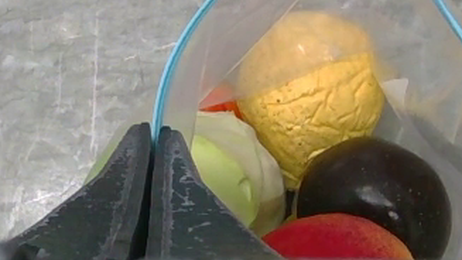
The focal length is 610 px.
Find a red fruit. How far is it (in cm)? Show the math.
Location: (329, 235)
Edges: (266, 234), (399, 238)
Size in pixels = √((399 - 266)² + (238 - 234)²) = 133 px
True size ≈ 4.7 cm
Depth = focal length × true size / size in pixels = 610 × 4.7 / 133 = 21.6 cm
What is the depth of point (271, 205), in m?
0.258
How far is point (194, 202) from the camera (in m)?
0.095
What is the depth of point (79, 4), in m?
0.399
